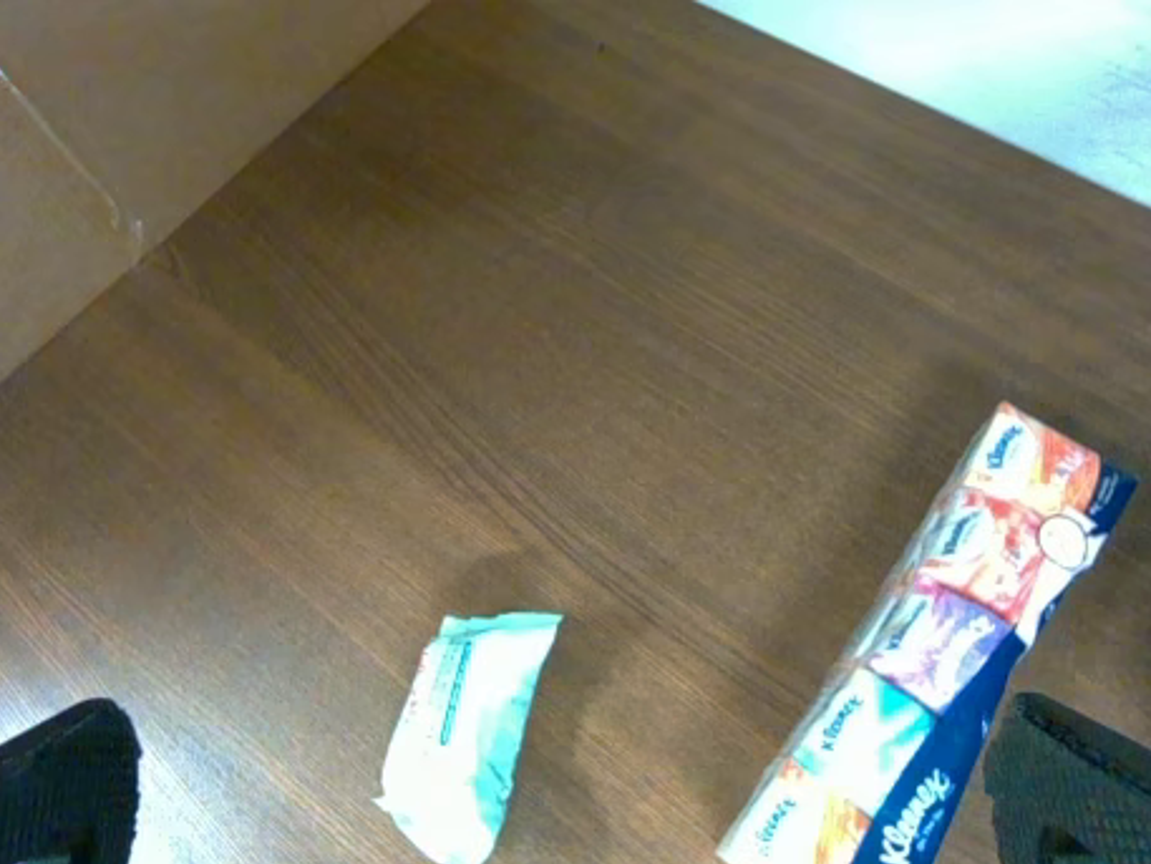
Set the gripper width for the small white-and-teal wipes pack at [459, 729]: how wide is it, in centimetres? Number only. 6.0
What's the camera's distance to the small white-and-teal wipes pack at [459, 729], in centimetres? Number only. 38.8
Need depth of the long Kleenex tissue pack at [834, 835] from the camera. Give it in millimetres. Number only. 347
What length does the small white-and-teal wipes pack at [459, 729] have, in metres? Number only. 0.111
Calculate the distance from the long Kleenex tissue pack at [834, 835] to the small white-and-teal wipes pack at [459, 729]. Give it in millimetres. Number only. 175
